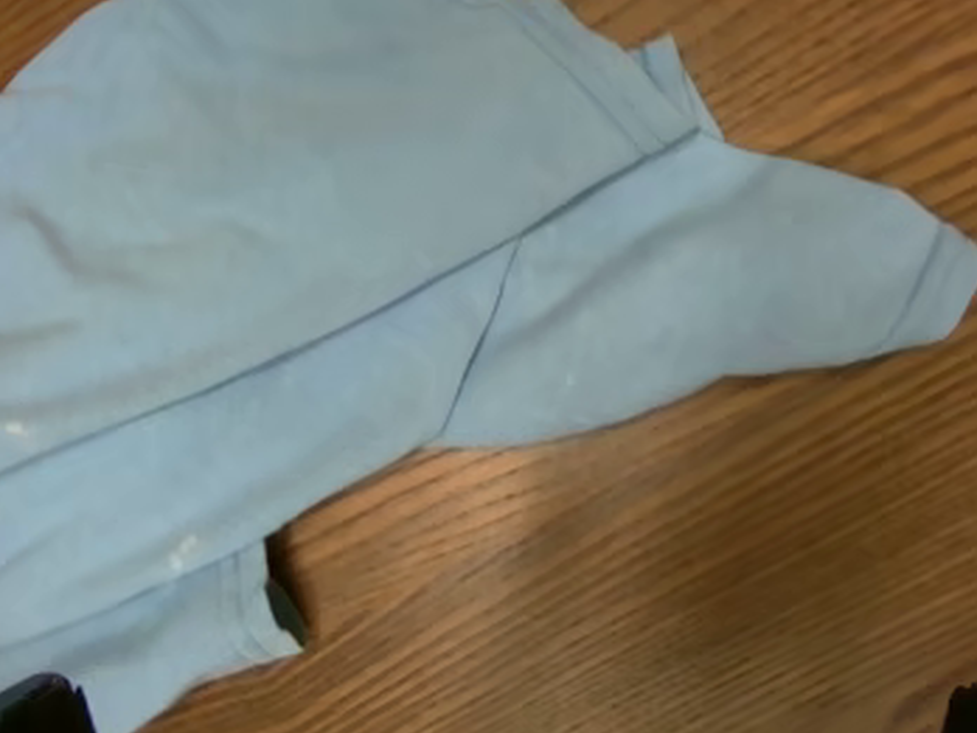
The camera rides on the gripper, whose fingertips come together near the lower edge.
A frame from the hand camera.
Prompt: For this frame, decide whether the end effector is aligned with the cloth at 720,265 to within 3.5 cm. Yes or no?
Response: No.

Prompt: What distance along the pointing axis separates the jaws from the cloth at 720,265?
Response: The cloth at 720,265 is 7 in ahead.

